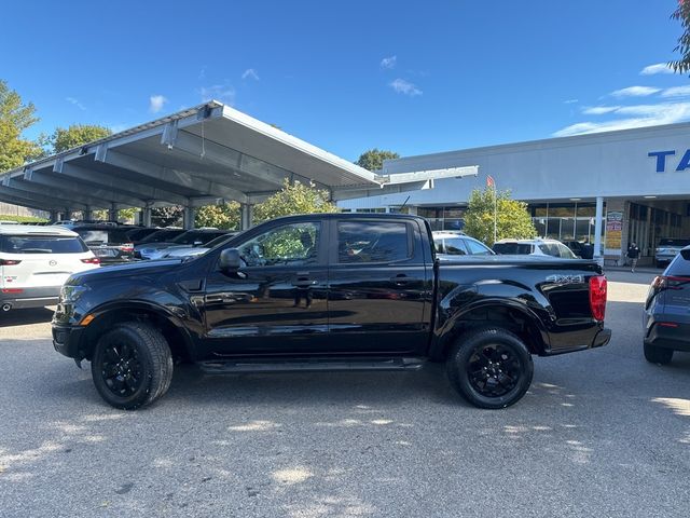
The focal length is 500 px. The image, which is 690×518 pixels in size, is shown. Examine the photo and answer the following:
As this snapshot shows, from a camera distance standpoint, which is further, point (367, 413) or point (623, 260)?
point (623, 260)

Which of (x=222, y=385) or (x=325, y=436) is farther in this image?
(x=222, y=385)

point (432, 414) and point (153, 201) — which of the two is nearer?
point (432, 414)

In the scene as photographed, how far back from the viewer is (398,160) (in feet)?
115

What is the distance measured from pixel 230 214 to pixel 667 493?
139ft

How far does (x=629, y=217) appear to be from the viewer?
2766 cm

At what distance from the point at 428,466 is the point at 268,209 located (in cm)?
1125

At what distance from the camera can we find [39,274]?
8.38 m

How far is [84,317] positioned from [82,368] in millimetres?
1296

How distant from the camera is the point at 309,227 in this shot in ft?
16.6

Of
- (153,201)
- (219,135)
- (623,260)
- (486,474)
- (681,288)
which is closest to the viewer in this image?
(486,474)

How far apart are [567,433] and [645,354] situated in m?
3.15

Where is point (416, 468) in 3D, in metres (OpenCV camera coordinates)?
(0.53, 1.54, 3.67)

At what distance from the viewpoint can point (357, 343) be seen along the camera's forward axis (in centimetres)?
488

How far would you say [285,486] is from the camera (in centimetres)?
341

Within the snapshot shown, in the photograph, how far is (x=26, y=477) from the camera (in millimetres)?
3482

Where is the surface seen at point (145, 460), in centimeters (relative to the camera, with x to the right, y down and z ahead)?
(-150, 151, 376)

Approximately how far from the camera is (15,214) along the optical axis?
61844mm

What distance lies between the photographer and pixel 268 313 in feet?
15.6

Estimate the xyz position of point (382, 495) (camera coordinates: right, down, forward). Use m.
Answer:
(0.25, 1.56, 3.31)

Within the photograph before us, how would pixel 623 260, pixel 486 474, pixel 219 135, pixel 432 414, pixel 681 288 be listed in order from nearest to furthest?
pixel 486 474 < pixel 432 414 < pixel 681 288 < pixel 219 135 < pixel 623 260

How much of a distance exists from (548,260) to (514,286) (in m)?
0.51

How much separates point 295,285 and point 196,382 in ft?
6.13
